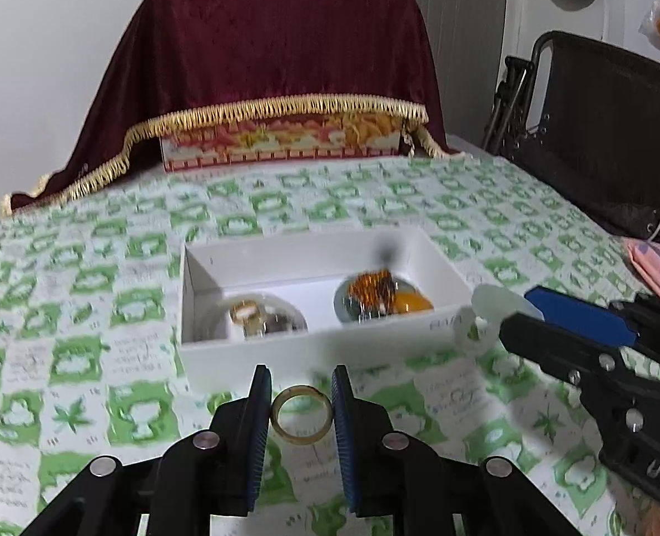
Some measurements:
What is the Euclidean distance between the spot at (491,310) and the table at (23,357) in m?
around 0.301 m

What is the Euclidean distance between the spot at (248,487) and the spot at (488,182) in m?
around 0.585 m

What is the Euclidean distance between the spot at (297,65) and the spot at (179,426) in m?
around 0.486 m

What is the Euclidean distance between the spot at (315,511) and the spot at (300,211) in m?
around 0.296 m

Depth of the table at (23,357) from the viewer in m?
around 0.169 m

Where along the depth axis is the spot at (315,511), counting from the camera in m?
around 0.134 m

